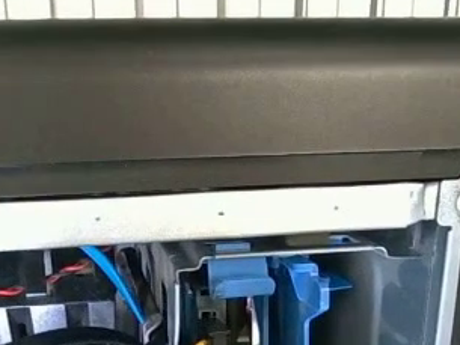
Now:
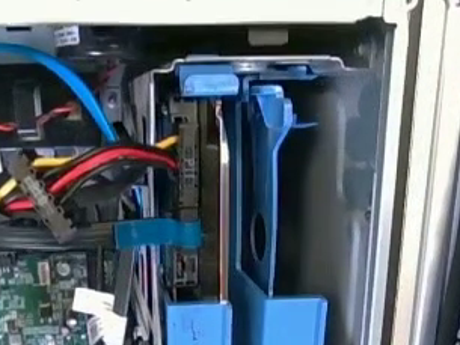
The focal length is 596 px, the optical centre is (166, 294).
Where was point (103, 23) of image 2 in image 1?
[125, 242]
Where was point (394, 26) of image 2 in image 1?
[448, 228]
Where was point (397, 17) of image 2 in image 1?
[452, 220]
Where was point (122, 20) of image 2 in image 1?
[147, 238]
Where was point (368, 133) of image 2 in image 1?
[412, 317]
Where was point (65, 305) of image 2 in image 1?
out of view
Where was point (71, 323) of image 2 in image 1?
out of view
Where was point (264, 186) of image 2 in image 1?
out of view
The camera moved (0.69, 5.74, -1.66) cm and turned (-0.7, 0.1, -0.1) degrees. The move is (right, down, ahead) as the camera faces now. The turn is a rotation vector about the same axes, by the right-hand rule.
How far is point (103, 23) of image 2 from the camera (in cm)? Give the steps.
In image 1: (125, 242)
Lens distortion: small
With the camera's turn undone = (125, 242) rotated by (0.7, -0.1, 0.1) degrees = (124, 235)
Parallax in y = 235 − 23 = 212 px
Pixels from centre = 235 − 294 = -59 px
Depth = (focal length × move down − pixels from centre × move ahead) / parallax = (596 × 5.74 − (-59) × (-1.66)) / 212 = (3421.04 − 97.94) / 212 = 3323.1 / 212 = 15.7 cm
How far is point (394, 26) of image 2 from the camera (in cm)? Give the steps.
In image 1: (448, 228)
Lens distortion: small
With the camera's turn undone = (448, 228) rotated by (0.7, -0.1, 0.1) degrees = (447, 221)
Parallax in y = 221 − 26 = 195 px
Pixels from centre = 221 − 294 = -73 px
Depth = (focal length × move down − pixels from centre × move ahead) / parallax = (596 × 5.74 − (-73) × (-1.66)) / 195 = (3421.04 − 121.18) / 195 = 3299.86 / 195 = 16.9 cm
